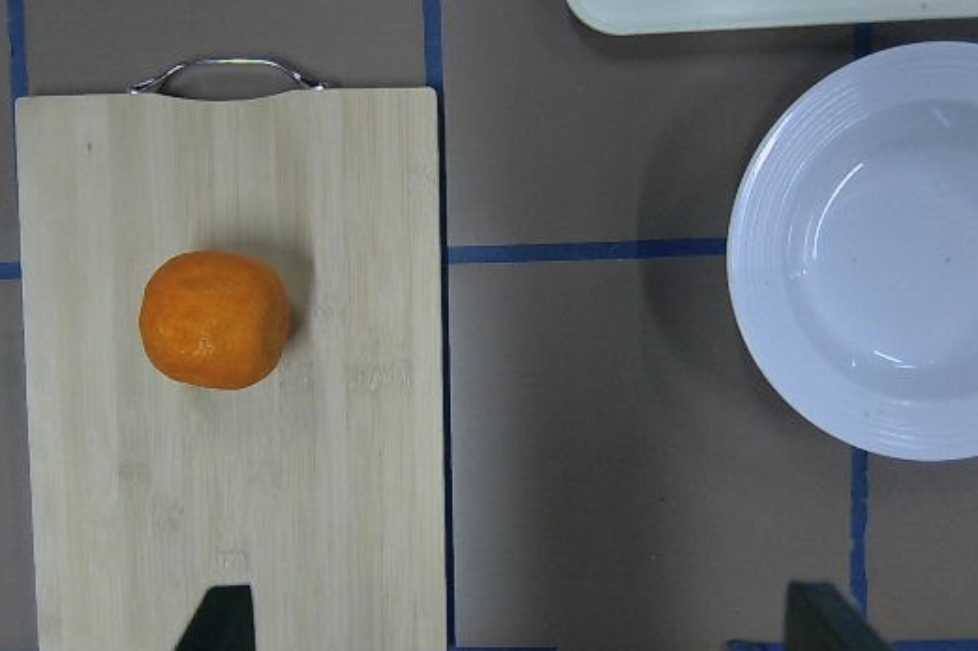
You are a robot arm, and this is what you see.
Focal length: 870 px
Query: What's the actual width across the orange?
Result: 7.5 cm wide.
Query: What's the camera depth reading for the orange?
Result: Depth: 42.9 cm.
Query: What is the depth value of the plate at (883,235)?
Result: About 48.8 cm from the camera.
